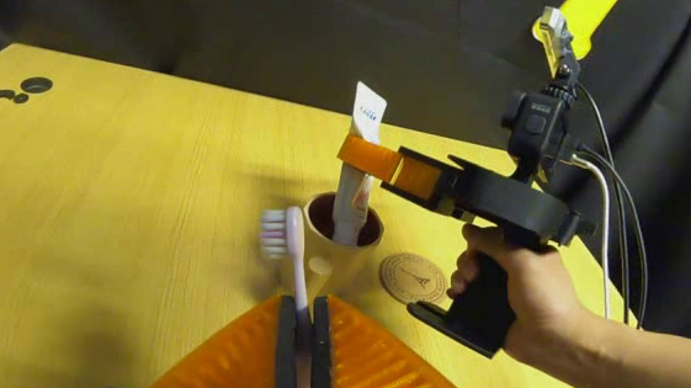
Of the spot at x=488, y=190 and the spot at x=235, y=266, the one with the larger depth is the spot at x=235, y=266.
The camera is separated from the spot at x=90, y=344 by 25.0 centimeters.
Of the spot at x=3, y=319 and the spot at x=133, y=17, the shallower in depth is the spot at x=3, y=319.
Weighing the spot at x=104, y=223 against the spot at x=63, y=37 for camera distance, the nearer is the spot at x=104, y=223.
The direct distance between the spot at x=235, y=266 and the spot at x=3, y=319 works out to 23.6 centimeters.
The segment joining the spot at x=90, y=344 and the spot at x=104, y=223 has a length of 14.7 centimeters.
